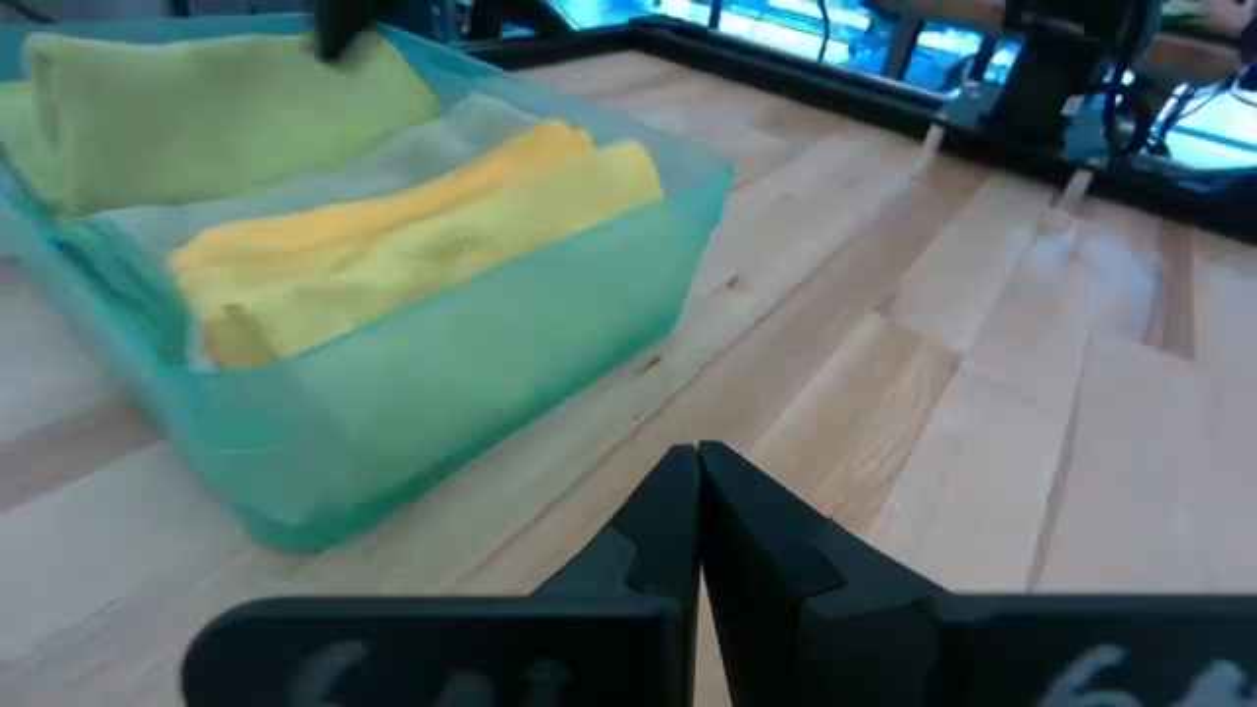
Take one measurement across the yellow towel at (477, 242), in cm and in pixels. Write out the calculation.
Actual size ≈ 14.4 cm
Endpoints: (199, 320), (661, 192)
Size in the image = √((661 - 199)² + (320 - 192)²) = 479 px
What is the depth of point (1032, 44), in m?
0.456
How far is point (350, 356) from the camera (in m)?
0.136
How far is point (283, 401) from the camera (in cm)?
12.8
